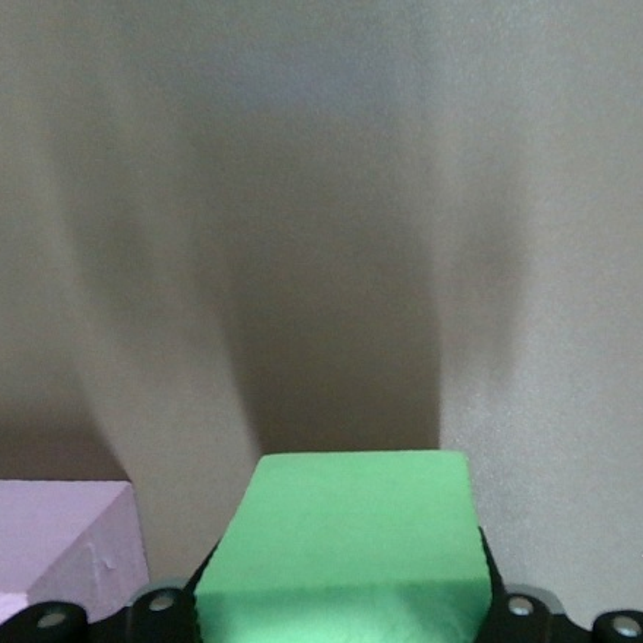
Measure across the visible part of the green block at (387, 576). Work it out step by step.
Actual size ≈ 5.7 cm
Edges: (203, 576), (488, 576)
Size in pixels = 488 - 203 = 285 px
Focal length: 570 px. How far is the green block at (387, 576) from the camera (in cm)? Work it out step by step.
Depth = focal length × actual size / size in pixels = 570 × 5.7 / 285 = 11.4 cm
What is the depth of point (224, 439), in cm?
20.5
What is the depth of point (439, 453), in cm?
16.2
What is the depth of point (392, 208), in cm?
17.8
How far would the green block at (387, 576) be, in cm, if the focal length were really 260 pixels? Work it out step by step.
Depth = focal length × actual size / size in pixels = 260 × 5.7 / 285 = 5.2 cm
